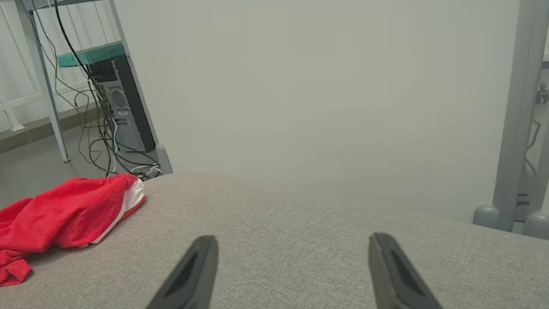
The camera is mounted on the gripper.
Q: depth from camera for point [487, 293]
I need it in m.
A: 0.258 m
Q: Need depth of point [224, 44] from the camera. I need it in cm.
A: 86.4 cm
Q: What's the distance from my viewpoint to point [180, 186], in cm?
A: 57.5 cm
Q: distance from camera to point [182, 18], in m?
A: 0.920 m
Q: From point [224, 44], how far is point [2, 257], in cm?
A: 61.4 cm
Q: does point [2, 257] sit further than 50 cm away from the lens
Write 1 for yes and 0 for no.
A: 0
